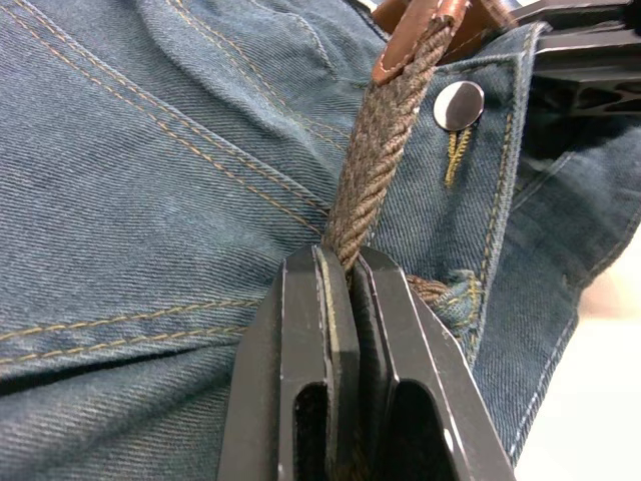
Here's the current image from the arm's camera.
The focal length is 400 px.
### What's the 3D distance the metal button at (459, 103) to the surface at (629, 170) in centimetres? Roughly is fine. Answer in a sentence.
The 3D distance between the metal button at (459, 103) and the surface at (629, 170) comes to 10 cm.

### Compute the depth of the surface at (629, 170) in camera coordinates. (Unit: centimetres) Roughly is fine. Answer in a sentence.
From the viewpoint of this photo, the surface at (629, 170) is 17 cm away.

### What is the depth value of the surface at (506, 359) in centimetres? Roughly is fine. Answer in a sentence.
Measured from the camera, the surface at (506, 359) is 11 cm away.

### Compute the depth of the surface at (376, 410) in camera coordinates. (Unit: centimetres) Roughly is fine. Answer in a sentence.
In this image, the depth of the surface at (376, 410) is roughly 6 cm.

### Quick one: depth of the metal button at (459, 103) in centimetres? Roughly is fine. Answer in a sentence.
The camera is separated from the metal button at (459, 103) by 12 cm.

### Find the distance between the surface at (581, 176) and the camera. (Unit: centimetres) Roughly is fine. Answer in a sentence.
The distance from the camera to the surface at (581, 176) comes out to 16 cm.

